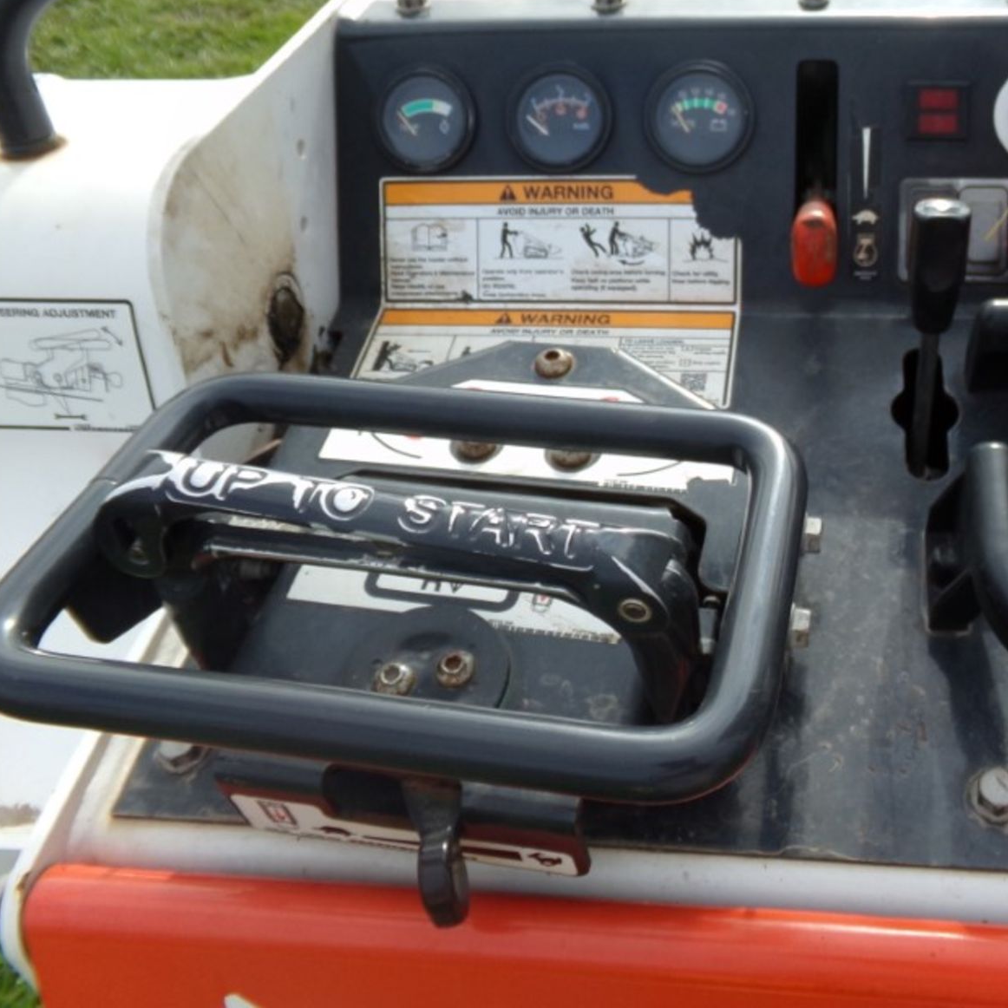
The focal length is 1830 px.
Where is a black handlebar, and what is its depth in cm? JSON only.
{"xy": [375, 716], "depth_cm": 65.1}
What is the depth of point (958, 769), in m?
0.80
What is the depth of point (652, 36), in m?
1.09
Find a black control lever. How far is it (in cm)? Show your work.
Location: (424, 547)
Endpoints: (114, 492), (694, 592)
Apparent span = √((694 - 114)² + (592 - 492)²) = 589 px
Actual span ≈ 22.3 cm
Depth = focal length · actual span / apparent span = 1830 · 22.3 / 589 = 69.3 cm
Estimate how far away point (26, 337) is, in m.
0.99
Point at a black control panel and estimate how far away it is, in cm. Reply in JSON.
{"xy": [862, 135], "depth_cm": 108.2}
